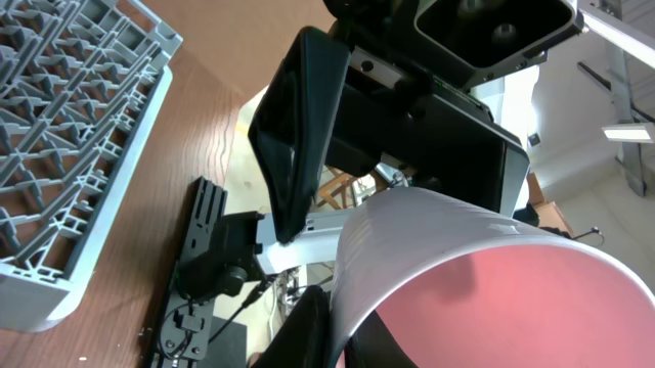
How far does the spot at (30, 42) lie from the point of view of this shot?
44.5 centimeters
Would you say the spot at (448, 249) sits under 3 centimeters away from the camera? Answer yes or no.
no
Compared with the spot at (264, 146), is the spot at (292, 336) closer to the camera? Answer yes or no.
yes
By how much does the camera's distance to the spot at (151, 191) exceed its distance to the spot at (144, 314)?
9.7 centimeters
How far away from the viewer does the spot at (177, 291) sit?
45.3 centimeters
